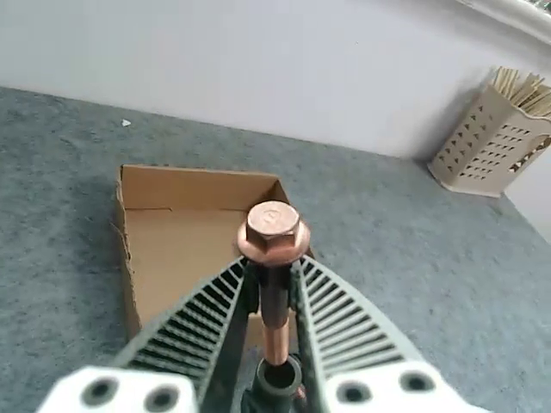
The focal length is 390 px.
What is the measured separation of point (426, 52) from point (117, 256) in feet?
1.56

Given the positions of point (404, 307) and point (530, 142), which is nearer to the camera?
point (404, 307)

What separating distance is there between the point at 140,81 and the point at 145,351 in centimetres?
42.4

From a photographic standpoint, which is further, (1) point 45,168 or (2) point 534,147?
(2) point 534,147

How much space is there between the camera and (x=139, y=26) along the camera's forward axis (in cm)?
41.2

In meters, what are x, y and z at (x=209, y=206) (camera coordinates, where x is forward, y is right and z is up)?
(0.399, -0.068, 0.000)

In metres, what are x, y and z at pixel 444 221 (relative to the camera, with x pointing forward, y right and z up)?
(0.578, 0.251, -0.022)

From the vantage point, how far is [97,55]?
0.42 metres

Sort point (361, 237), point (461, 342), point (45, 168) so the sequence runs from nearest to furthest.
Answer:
point (45, 168) → point (461, 342) → point (361, 237)

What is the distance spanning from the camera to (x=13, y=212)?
316 millimetres

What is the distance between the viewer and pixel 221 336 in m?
0.10

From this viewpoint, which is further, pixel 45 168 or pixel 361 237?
pixel 361 237

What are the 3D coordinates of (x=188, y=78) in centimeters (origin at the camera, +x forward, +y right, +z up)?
(46.8, -10.5, 15.4)

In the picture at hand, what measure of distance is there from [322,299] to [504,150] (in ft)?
2.09

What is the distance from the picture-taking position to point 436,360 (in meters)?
0.37

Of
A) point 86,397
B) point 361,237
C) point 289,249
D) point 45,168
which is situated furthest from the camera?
point 361,237

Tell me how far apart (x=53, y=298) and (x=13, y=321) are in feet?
0.09

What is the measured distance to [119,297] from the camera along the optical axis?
0.30 meters

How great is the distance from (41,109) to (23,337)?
26.7 cm

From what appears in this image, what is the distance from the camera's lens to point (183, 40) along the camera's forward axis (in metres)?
0.43

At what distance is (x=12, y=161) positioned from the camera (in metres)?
0.35

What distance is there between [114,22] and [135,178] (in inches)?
7.31

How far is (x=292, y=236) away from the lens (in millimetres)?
106
